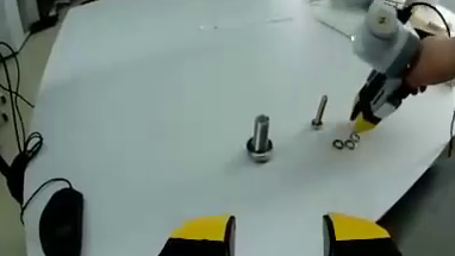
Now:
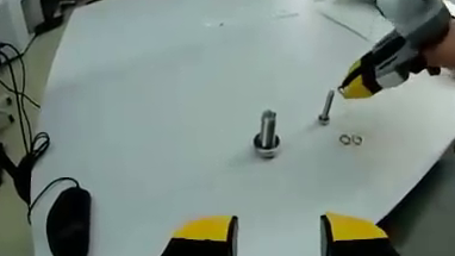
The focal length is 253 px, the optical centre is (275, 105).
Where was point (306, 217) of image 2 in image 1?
[302, 219]
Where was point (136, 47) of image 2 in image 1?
[131, 48]
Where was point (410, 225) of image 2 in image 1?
[403, 229]
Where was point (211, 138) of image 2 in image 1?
[205, 141]
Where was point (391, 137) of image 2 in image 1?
[384, 142]
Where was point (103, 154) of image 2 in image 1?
[96, 155]
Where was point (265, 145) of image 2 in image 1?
[257, 149]
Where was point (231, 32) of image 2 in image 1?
[226, 35]
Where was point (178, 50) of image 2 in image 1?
[172, 52]
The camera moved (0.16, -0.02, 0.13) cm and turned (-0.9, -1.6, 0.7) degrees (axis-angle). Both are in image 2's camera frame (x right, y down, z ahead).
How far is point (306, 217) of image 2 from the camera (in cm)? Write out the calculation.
Same point in image 1: (302, 219)
Lens distortion: too large to triangulate
Depth ≈ 27.6 cm
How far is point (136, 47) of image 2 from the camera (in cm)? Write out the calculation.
Same point in image 1: (131, 48)
Lens distortion: too large to triangulate
Depth ≈ 54.0 cm
